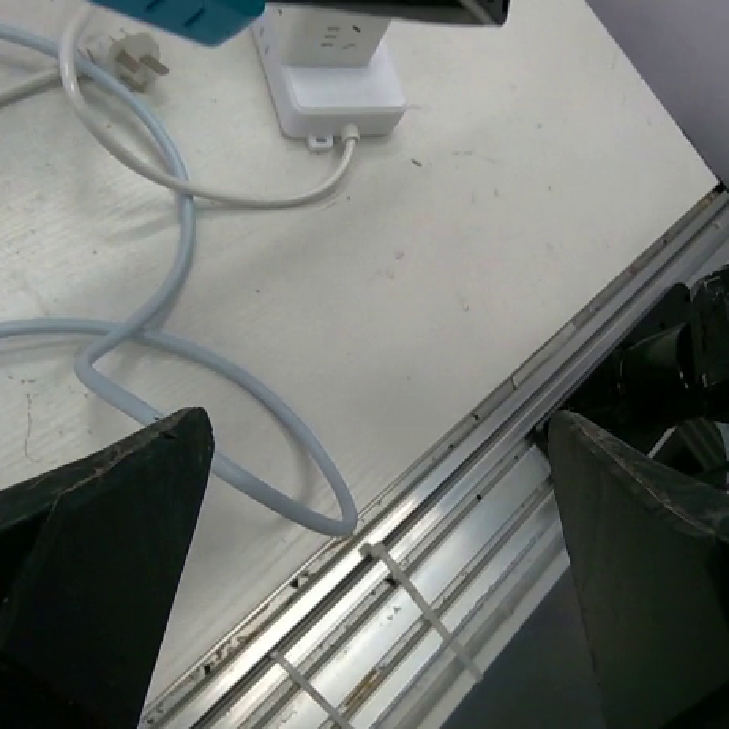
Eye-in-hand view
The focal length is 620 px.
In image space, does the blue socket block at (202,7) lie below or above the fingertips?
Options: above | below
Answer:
above
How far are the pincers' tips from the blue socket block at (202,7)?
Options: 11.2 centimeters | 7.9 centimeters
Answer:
11.2 centimeters
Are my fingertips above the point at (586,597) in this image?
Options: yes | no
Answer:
yes
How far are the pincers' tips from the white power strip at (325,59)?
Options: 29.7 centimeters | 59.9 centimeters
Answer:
29.7 centimeters
